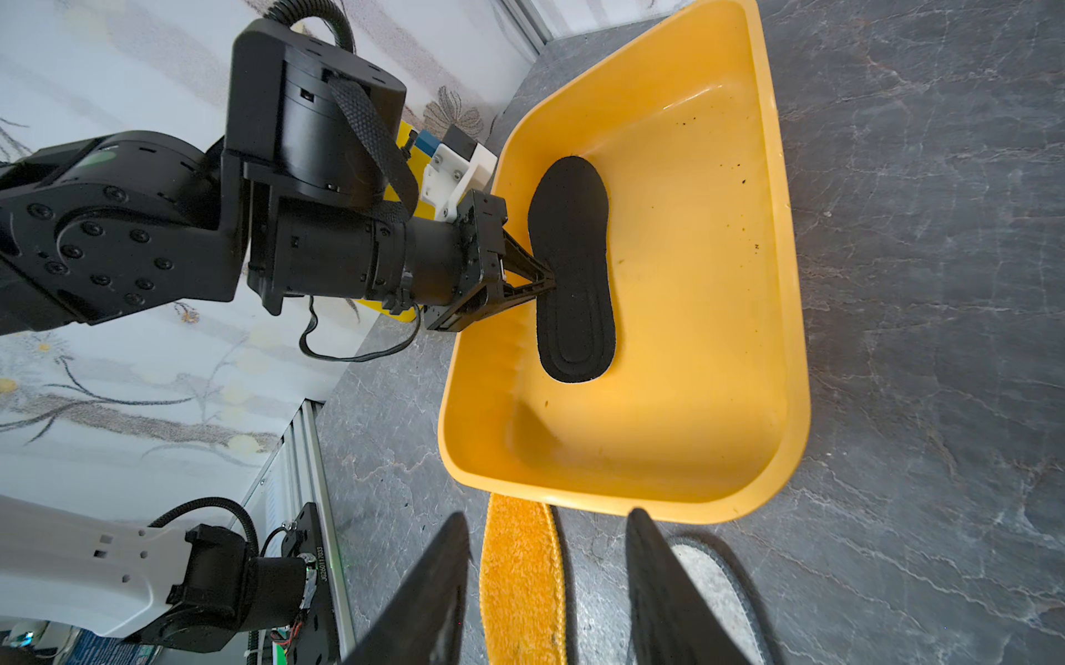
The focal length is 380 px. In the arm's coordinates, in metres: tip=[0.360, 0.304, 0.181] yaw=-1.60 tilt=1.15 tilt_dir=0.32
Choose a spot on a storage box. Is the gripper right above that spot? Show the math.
Storage box: pixel (797, 375)
Spot straight below the gripper: (729, 561)
Offset right in the image ~ 0.061 m
Offset up in the image ~ 0.060 m
Image right, in the arm's axes = (cos(yaw), sin(yaw)) = (cos(-1.60), sin(-1.60)) = (-0.029, -1.000)
Image up, in the arm's axes = (-sin(yaw), cos(yaw)) = (1.000, -0.029)
Move = offset right * image right + offset up * image up = 0.061 * (-0.029, -1.000) + 0.060 * (1.000, -0.029) = (0.058, -0.063) m
New position = tip + move = (0.360, 0.304) + (0.058, -0.063) = (0.418, 0.241) m
Distance to move = sqrt(0.058**2 + (-0.063)**2) = 0.086 m
Lined up (within 0.02 m)? 0.086 >= 0.02, so no
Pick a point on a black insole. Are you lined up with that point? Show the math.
Black insole: pixel (575, 229)
Spot straight below the gripper: (729, 561)
Offset right in the image ~ -0.067 m
Offset up in the image ~ 0.255 m
Image right, in the arm's axes = (cos(yaw), sin(yaw)) = (cos(-1.60), sin(-1.60)) = (-0.029, -1.000)
Image up, in the arm's axes = (-sin(yaw), cos(yaw)) = (1.000, -0.029)
Move = offset right * image right + offset up * image up = -0.067 * (-0.029, -1.000) + 0.255 * (1.000, -0.029) = (0.257, 0.060) m
New position = tip + move = (0.360, 0.304) + (0.257, 0.060) = (0.617, 0.364) m
Distance to move = sqrt(0.257**2 + 0.060**2) = 0.264 m
Lined up (within 0.02 m)? 0.264 >= 0.02, so no
